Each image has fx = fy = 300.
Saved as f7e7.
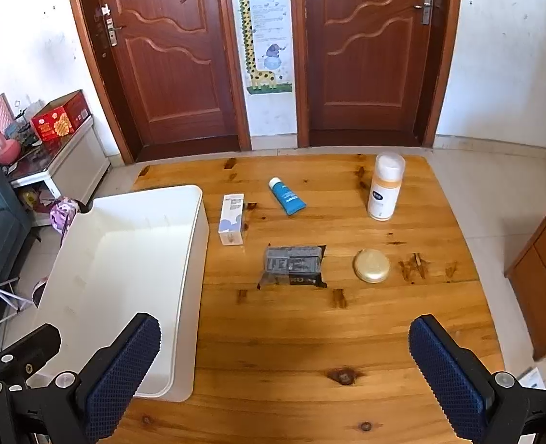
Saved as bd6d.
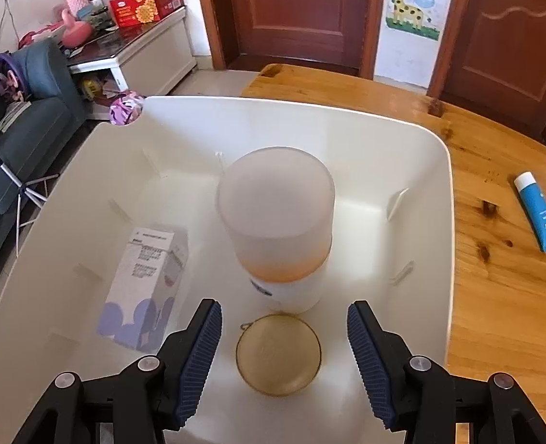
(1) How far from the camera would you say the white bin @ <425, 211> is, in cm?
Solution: 16.4
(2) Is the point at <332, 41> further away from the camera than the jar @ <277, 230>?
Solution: Yes.
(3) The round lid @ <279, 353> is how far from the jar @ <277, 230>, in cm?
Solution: 9.9
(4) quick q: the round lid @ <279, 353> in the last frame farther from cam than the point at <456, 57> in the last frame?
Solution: No.
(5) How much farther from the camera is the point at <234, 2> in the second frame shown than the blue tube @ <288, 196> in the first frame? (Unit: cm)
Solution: 83.5
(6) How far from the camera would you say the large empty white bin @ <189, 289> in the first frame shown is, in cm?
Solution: 35.4
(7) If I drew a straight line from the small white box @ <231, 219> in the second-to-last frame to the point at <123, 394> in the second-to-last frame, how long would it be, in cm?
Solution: 39.7
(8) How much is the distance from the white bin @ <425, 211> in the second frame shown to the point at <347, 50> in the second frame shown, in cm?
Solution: 159.4
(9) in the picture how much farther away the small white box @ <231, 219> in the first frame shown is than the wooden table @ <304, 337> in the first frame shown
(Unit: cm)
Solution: 10.6
